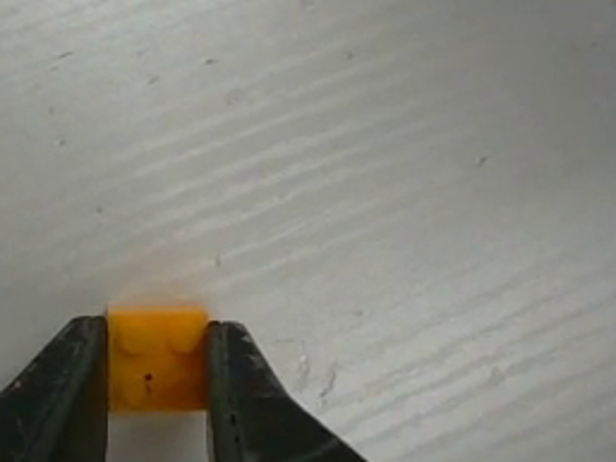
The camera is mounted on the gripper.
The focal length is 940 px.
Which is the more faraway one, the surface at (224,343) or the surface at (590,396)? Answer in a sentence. The farther one is the surface at (590,396).
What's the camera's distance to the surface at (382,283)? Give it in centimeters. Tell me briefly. Depth: 16.3cm.
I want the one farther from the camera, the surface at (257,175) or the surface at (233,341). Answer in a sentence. I'd go with the surface at (257,175).
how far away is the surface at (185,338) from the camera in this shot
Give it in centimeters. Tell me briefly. About 14.9cm from the camera.
